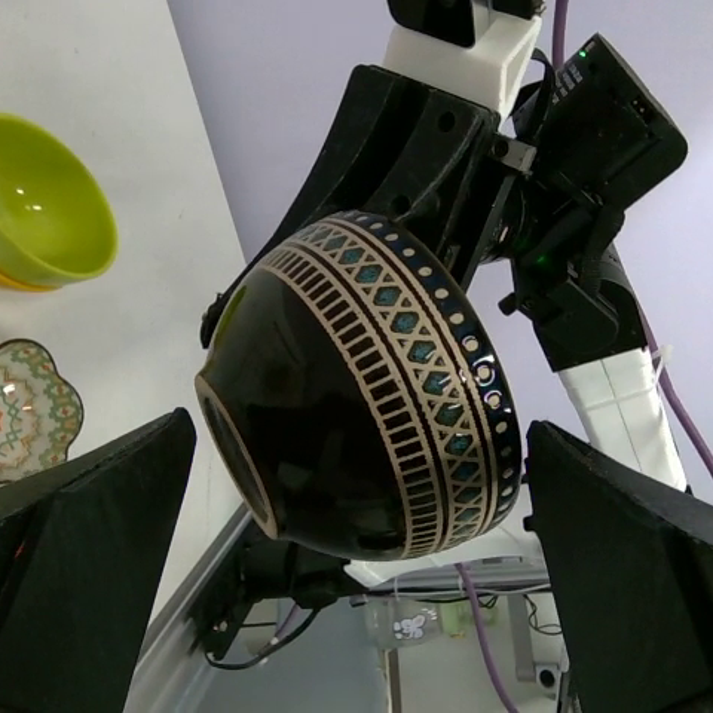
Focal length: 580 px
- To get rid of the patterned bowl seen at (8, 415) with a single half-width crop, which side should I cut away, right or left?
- left
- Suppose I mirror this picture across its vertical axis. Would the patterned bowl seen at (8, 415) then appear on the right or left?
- right
